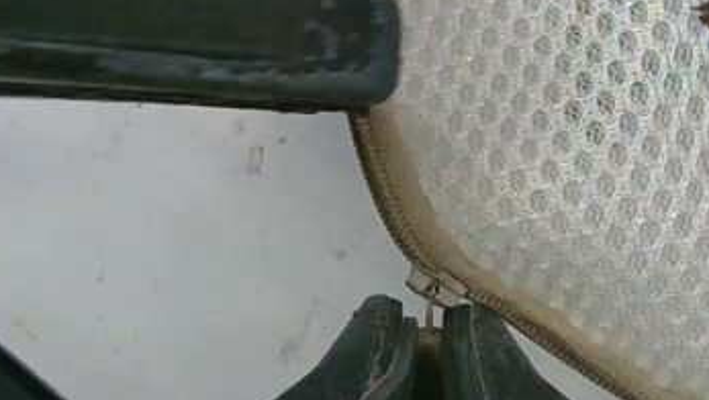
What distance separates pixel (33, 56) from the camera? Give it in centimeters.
About 9.5 cm from the camera.
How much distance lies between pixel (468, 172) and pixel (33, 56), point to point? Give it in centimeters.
About 7.1 cm, straight-line.
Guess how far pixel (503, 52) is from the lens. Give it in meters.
The camera is 0.142 m from pixel (503, 52).
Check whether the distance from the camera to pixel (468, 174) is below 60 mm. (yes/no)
No
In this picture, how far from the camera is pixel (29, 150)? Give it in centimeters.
The depth is 37.9 cm.
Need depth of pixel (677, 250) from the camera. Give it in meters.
Roughly 0.138 m.
